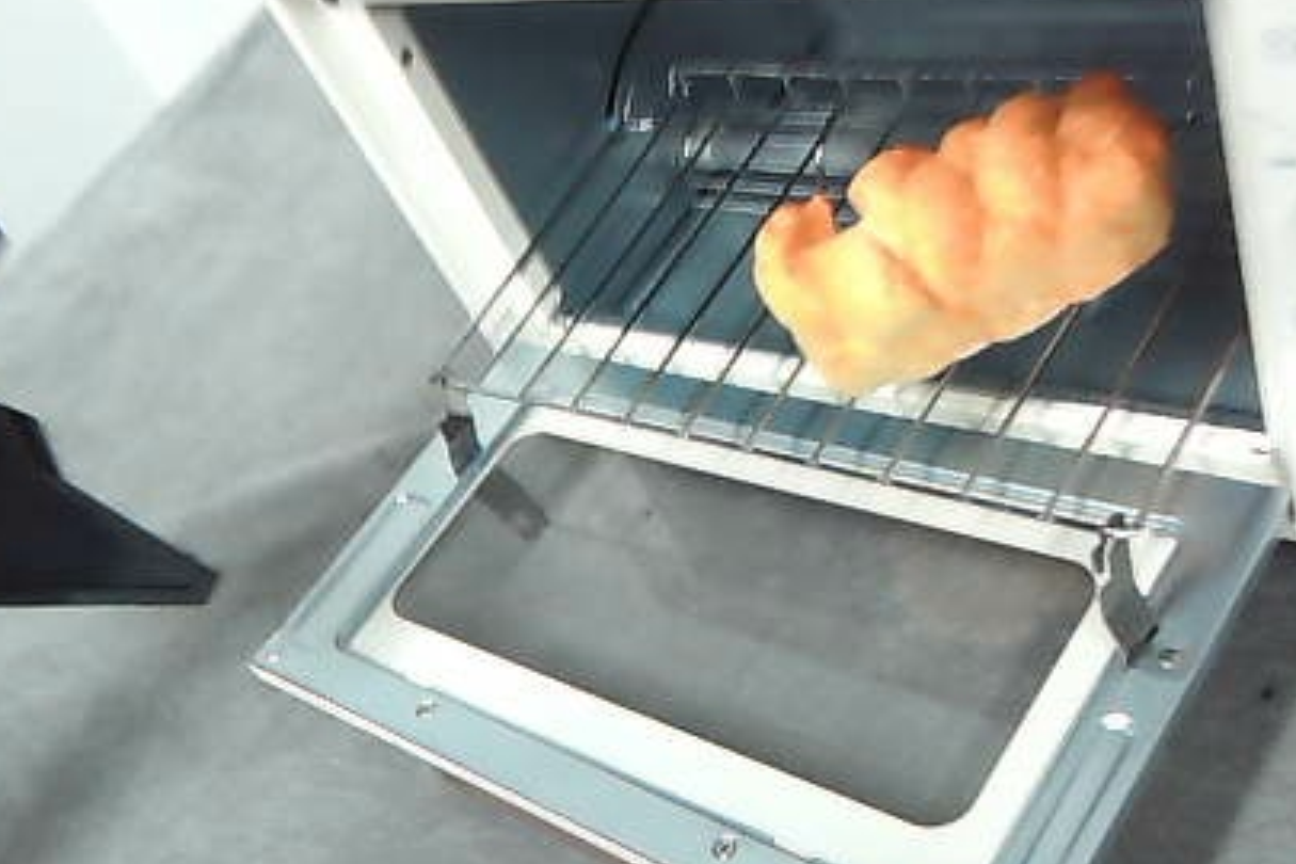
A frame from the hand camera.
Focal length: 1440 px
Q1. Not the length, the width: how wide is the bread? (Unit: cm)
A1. The bread: about 5.2 centimeters.

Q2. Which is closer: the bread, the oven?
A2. The nearer one is the bread.

